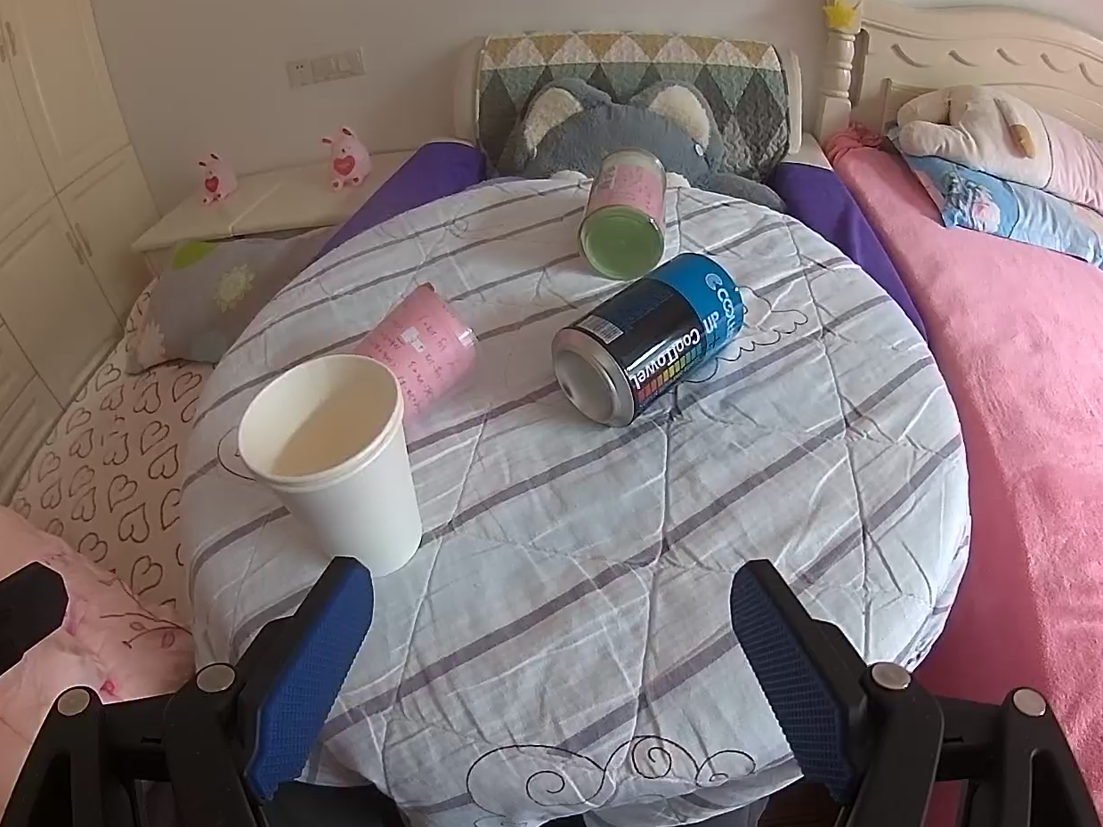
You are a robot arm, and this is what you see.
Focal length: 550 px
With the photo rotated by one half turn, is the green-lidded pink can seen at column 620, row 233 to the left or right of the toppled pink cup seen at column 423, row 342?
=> Left.
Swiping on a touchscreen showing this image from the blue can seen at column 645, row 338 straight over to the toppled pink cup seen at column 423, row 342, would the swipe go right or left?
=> Left.
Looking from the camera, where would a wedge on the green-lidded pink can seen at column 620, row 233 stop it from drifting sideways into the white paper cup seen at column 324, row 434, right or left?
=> Left.
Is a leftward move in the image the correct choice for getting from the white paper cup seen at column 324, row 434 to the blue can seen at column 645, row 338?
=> No.
